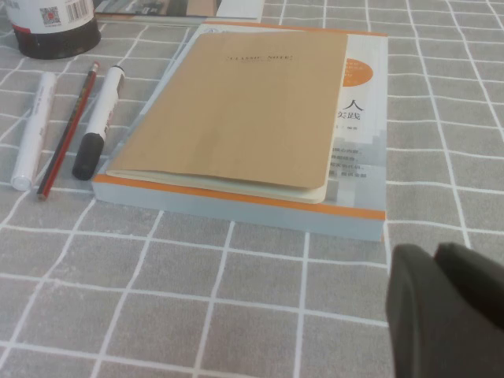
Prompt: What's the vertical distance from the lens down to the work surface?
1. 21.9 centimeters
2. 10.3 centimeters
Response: 1. 21.9 centimeters

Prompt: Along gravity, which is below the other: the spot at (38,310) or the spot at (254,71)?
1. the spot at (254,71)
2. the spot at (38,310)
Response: 2. the spot at (38,310)

